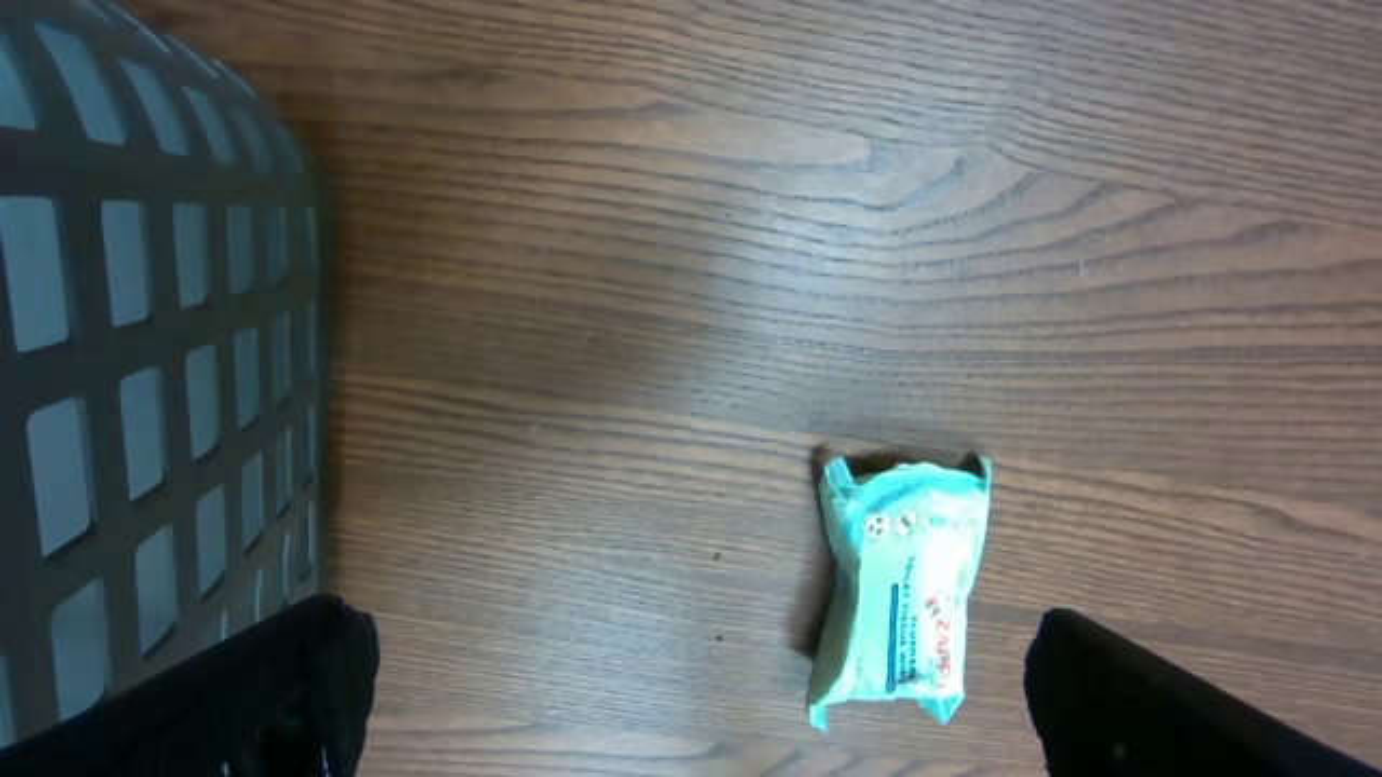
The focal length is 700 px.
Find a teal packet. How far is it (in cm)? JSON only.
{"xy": [903, 514], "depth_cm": 28.5}
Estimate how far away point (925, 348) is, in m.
0.294
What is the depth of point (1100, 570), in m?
0.325
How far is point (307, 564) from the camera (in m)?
0.274
